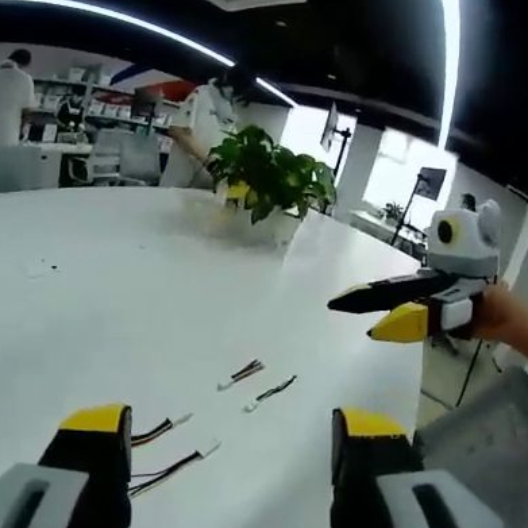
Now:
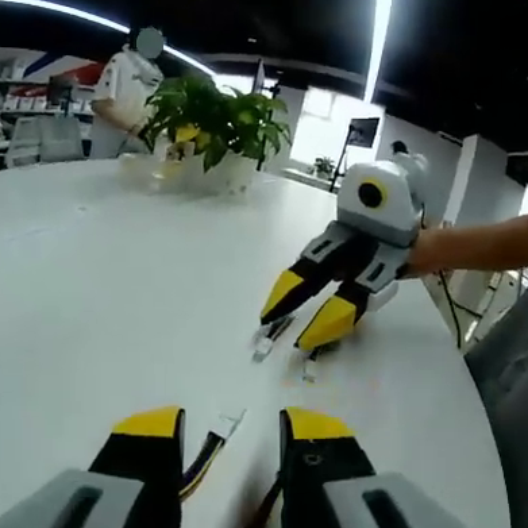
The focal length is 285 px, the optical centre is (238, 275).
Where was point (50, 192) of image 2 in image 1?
[120, 223]
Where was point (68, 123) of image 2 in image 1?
[148, 140]
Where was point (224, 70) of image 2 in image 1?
[305, 102]
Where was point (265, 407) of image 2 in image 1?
[211, 415]
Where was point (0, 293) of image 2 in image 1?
[72, 308]
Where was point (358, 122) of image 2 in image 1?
[427, 171]
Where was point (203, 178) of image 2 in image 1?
[251, 230]
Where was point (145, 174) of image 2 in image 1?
[203, 217]
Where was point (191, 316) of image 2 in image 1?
[193, 350]
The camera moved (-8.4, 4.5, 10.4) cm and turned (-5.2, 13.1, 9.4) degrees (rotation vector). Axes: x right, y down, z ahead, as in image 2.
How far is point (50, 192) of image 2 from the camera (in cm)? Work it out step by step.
Same point in image 1: (120, 223)
Lens distortion: too large to triangulate
Estimated depth ≈ 48.1 cm
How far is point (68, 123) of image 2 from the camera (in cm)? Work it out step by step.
Same point in image 1: (148, 140)
Lens distortion: too large to triangulate
Estimated depth ≈ 195.2 cm
